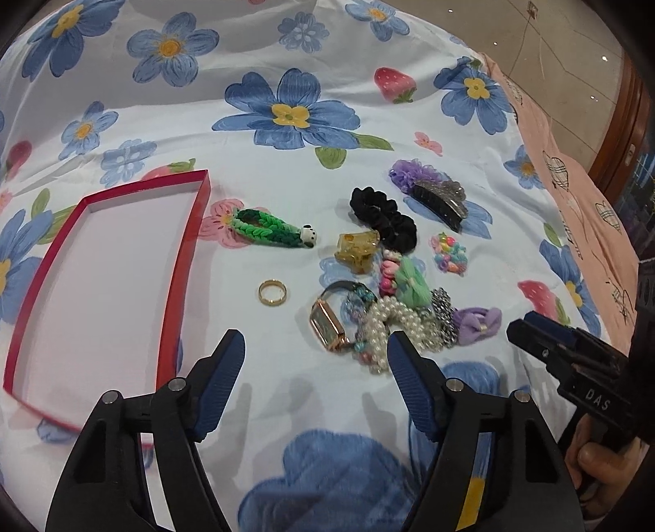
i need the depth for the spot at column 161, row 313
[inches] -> 7.0 in or so.
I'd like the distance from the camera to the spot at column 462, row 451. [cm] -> The depth is 4.6 cm.
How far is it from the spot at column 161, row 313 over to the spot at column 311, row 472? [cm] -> About 16.2 cm, straight-line.
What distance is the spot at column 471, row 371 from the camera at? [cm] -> 15.3 cm or so.
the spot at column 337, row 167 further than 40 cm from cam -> No.
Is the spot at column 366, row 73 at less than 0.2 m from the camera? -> No.
